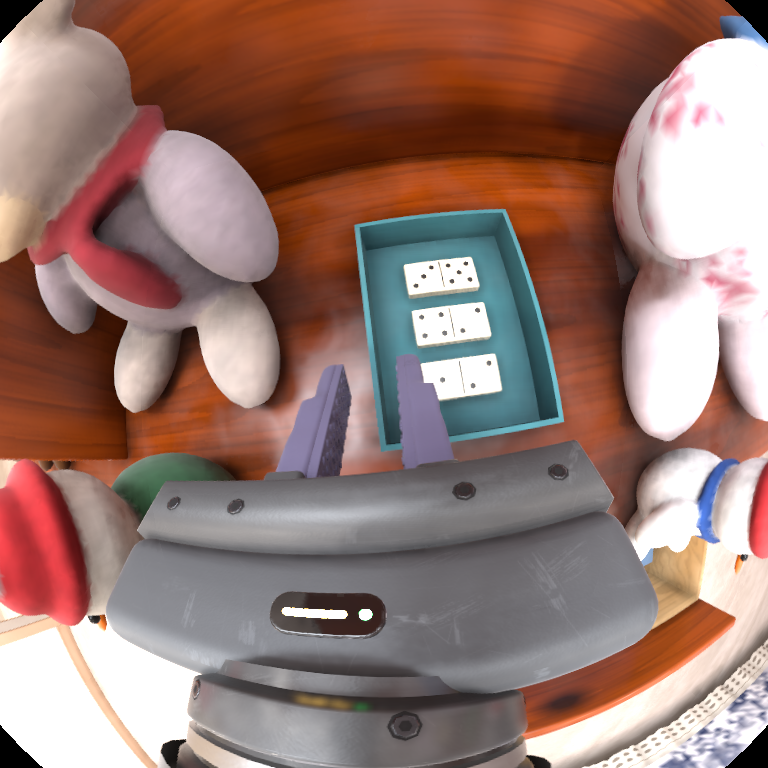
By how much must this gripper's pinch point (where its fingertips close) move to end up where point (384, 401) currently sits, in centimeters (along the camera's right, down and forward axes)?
(0.6, 1.4, 3.5)

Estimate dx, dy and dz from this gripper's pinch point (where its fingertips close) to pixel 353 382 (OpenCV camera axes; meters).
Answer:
(-0.014, 0.002, 0.047)

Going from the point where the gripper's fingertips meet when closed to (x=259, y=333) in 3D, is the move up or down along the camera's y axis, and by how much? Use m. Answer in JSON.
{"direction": "up", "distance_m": 0.027}

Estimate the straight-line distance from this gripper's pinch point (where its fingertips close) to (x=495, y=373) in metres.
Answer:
0.078

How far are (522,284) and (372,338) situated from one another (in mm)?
101

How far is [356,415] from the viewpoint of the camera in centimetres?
19.6

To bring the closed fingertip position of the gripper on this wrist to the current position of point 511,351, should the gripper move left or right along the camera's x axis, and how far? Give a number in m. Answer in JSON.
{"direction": "right", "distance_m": 0.088}

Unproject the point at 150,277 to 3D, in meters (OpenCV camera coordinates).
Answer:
(-0.111, -0.051, 0.112)

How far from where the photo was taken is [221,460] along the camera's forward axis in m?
0.200

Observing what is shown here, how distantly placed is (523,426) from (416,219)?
14.3 centimetres

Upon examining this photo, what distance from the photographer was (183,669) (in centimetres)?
56.7

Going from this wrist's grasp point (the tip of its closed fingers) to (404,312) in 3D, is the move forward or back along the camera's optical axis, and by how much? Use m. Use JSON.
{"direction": "forward", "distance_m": 0.048}

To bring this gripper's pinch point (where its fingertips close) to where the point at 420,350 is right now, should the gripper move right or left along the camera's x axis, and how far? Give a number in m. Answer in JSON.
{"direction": "right", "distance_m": 0.029}

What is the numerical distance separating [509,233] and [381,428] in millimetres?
148

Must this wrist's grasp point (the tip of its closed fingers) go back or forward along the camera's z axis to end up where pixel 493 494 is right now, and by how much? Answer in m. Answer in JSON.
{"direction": "back", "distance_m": 0.097}

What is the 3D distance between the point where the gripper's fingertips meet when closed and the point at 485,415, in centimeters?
7.9

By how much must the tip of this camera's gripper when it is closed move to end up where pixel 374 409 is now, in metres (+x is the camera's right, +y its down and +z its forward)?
(-0.001, 0.019, 0.043)

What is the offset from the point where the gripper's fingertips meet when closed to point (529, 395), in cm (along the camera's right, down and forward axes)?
(9.9, 1.1, 3.1)

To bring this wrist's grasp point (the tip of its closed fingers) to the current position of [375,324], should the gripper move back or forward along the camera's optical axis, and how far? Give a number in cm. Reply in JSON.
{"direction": "forward", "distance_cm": 4.9}

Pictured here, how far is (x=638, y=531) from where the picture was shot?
4.99 inches
